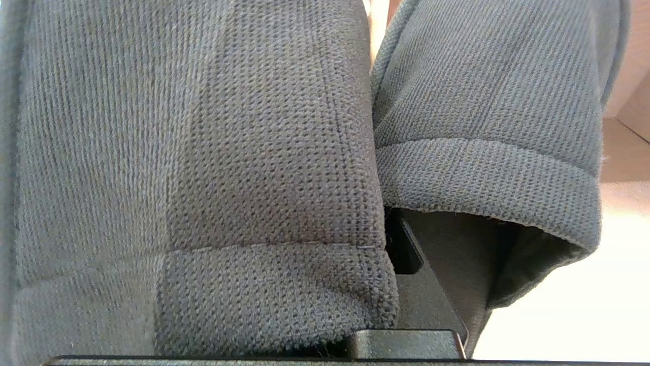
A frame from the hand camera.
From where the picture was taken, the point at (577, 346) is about 72.1 centimetres away.
